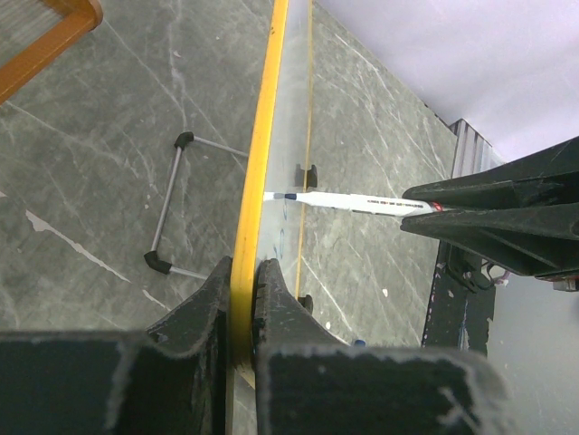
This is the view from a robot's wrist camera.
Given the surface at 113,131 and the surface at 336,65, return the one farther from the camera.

surface at 336,65

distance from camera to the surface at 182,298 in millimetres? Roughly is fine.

345

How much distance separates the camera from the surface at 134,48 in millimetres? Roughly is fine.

420

